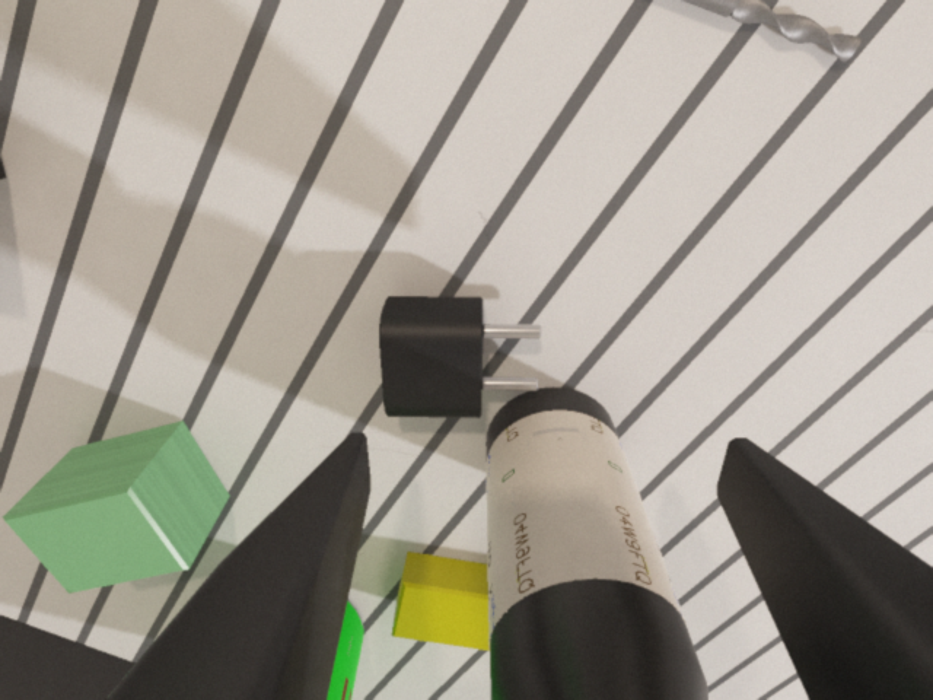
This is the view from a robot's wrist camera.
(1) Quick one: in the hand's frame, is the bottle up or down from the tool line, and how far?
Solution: Down by 2.1cm
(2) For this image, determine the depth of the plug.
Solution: 16.8cm
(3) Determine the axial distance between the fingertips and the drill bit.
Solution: 6.3cm
